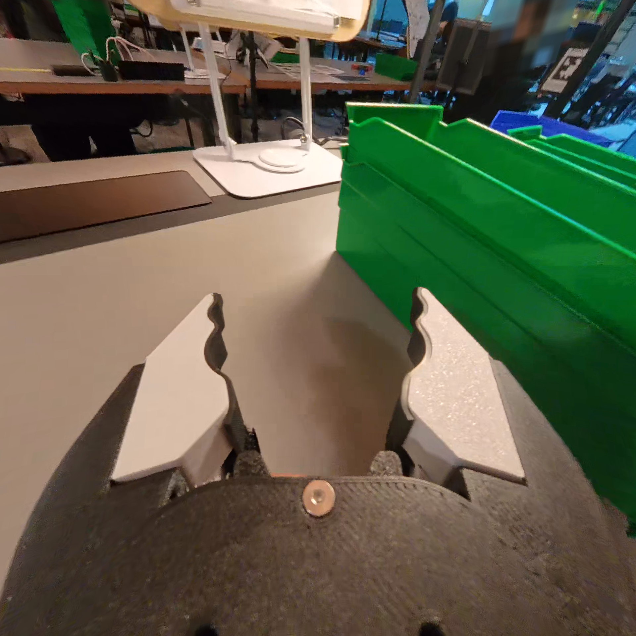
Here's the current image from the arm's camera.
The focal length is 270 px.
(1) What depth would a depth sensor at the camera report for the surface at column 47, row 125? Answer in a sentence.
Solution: It's roughly 1.20 m from the lens.
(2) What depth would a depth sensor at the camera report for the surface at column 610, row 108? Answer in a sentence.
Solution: It's roughly 3.46 m from the lens.
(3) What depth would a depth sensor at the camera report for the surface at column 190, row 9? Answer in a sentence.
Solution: It's roughly 0.28 m from the lens.
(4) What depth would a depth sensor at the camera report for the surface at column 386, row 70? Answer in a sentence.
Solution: It's roughly 2.02 m from the lens.
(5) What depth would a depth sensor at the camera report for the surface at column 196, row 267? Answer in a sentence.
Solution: It's roughly 0.25 m from the lens.
